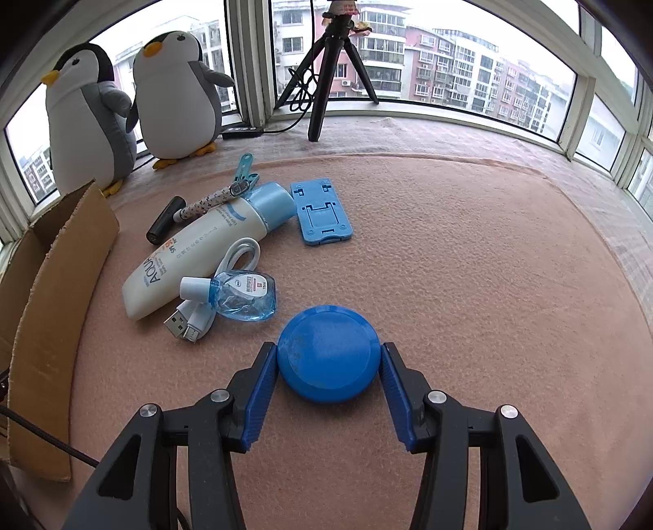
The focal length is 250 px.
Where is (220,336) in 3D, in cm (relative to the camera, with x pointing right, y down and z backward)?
(-6.3, 3.1, -13.7)

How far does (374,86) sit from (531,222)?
373 millimetres

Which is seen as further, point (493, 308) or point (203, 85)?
point (203, 85)

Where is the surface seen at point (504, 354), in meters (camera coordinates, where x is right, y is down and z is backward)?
(0.111, 0.045, -0.126)

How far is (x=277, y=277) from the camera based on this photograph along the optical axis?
162 millimetres

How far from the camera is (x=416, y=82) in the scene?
0.362 m

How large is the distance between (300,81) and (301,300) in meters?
0.328

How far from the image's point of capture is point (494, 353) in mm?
127

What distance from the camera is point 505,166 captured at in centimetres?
28.5

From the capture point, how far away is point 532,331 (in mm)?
133

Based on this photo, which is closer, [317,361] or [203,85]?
[317,361]

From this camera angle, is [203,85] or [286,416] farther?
[203,85]

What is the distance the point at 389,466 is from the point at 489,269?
6.06 inches

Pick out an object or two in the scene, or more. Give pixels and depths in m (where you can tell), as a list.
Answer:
- short black cylinder (165, 220): 0.187 m
- pink felt cloth (469, 265): 0.167 m
- patterned pen (212, 200): 0.167 m
- white cap (195, 289): 0.125 m
- pale blue cap (273, 206): 0.169 m
- coiled white USB cable (201, 316)

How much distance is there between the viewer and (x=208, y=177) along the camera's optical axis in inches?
9.65

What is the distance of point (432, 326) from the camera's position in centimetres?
14.0

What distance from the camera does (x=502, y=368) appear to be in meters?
0.120

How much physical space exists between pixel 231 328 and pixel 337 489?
107 mm
